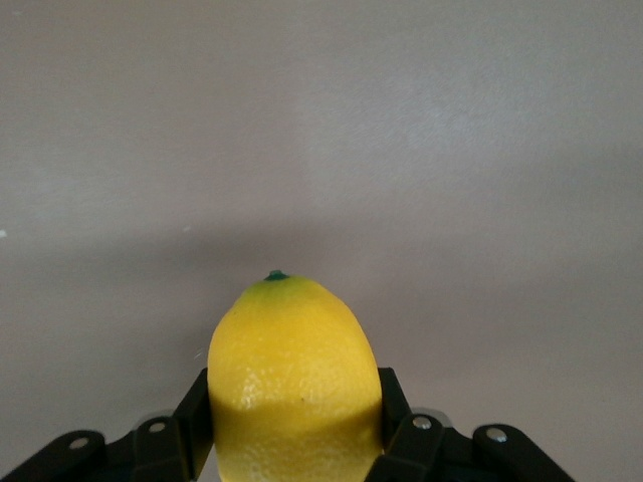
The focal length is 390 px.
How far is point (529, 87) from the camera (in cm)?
22.6
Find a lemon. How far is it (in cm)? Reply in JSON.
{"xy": [295, 392], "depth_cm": 11.1}
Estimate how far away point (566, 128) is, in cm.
22.9
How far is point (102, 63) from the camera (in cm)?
22.7
